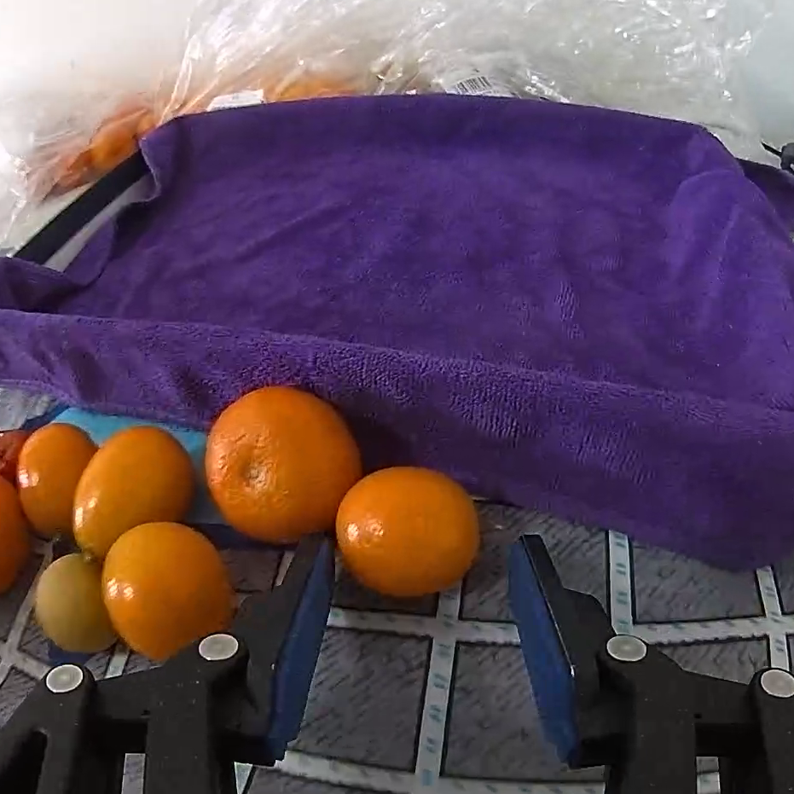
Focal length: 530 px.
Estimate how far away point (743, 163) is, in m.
0.217
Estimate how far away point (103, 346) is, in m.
0.146
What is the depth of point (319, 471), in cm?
12.0
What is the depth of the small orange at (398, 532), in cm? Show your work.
Physical size ≈ 3.2 cm
Opposite edges: (335, 532), (480, 532)
Size in the image = 480 - 335 = 145 px
Distance from the camera = focal length * physical size / size in the image = 530 * 3.2 / 145 = 11.7 cm
